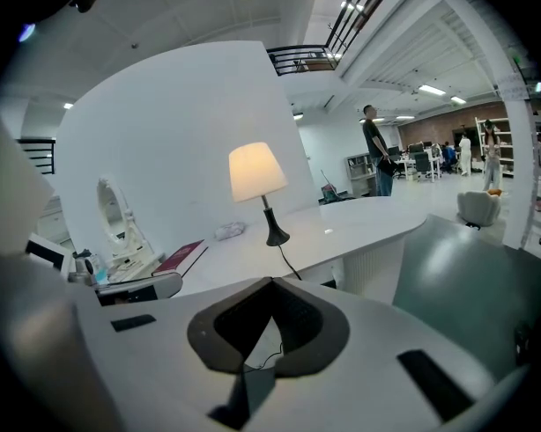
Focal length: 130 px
(1) If I'm looking through this camera, how far away is pixel [304, 203], in feet? Roughly is fine. Leave out the unit.
Solution: 3
(2) Depth check: is pixel [359, 158] in front of pixel [244, 190] from the camera's point of view?
Solution: No.
(3) What is the distance between the camera and pixel [330, 150], in feet? Roughly is fine. Leave out the unit.
Solution: 11
(4) I want the depth gap: how far behind pixel [366, 274] is pixel [361, 156], in feet? Roughly is fine. Leave out the unit.
Solution: 9
(5) Tell me the distance from the viewpoint to pixel [355, 138]. Give it in feet. Roughly is fine. Leave out the unit.
Solution: 10
(6) how far is pixel [355, 138] from pixel [330, 150] in real life
Give it in feet. Roughly is fine. Leave out the unit.
Solution: 3
